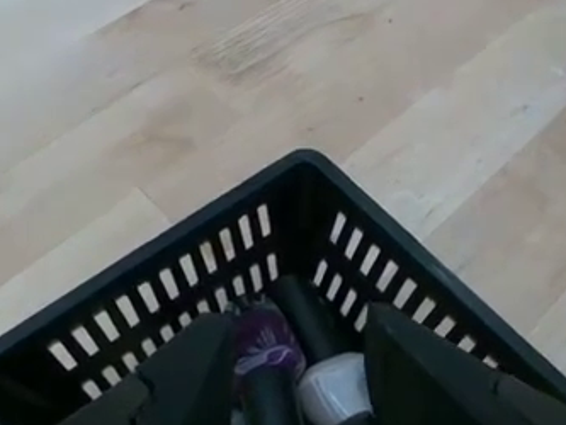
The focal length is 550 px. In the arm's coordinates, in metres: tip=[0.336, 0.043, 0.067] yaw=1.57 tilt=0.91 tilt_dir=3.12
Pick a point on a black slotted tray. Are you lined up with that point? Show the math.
Black slotted tray: at (121, 325)
Spot straight below the gripper: (279, 391)
Gap right in the image ≈ -0.043 m
Gap up in the image ≈ 0.016 m
Image right, in the arm's axes = (cos(yaw), sin(yaw)) = (cos(1.57), sin(1.57)) = (0.001, 1.000)
Image up, in the arm's axes = (-sin(yaw), cos(yaw)) = (-1.000, 0.001)
Move = gap right × image right + gap up × image up = -0.043 × (0.001, 1.000) + 0.016 × (-1.000, 0.001) = (-0.016, -0.043) m
New position = tip + move = (0.336, 0.043) + (-0.016, -0.043) = (0.320, 0.000) m
Distance to move = √((-0.016)² + (-0.043)²) = 0.046 m
Lined up (within 0.02 m)? 0.046 ≥ 0.02, so no
